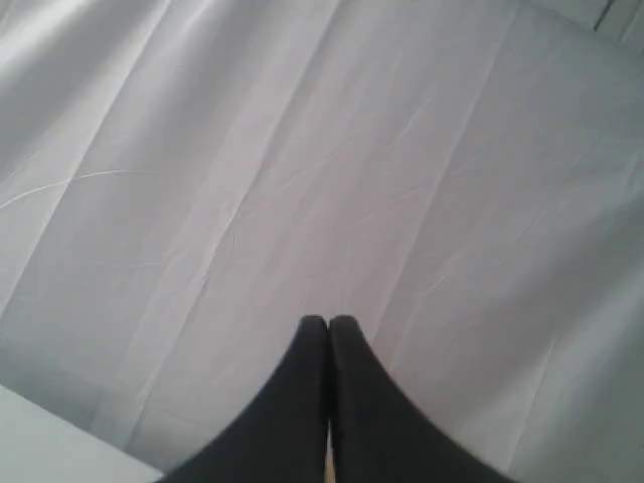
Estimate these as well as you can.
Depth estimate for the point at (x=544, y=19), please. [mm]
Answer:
approximately 814 millimetres
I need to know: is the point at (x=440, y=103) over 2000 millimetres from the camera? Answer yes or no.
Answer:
no
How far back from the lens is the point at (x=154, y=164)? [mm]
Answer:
approximately 791 millimetres
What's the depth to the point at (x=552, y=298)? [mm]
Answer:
approximately 780 millimetres
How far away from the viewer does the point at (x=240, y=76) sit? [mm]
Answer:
approximately 804 millimetres
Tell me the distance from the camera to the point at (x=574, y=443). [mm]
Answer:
approximately 764 millimetres
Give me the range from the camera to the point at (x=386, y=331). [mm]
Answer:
approximately 774 millimetres
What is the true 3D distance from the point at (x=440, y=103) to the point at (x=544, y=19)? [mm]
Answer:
approximately 219 millimetres
